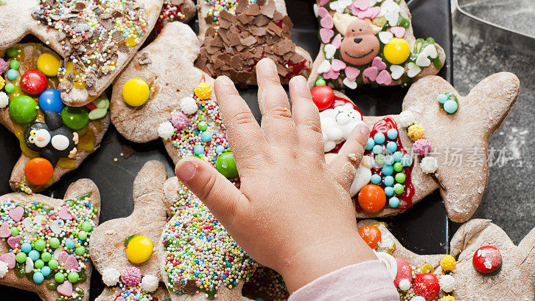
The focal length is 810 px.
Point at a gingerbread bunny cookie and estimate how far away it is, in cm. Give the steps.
Position in the image: (422, 144)
Edges: (328, 159), (509, 111)
Size in pixels = √((509 - 328)² + (159 - 111)²) = 187 px
Real size ≈ 9.4 cm
Depth = focal length · real size / size in pixels = 810 · 9.4 / 187 = 40.7 cm
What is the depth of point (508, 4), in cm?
49.5
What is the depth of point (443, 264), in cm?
39.4
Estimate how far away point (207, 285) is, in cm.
37.9
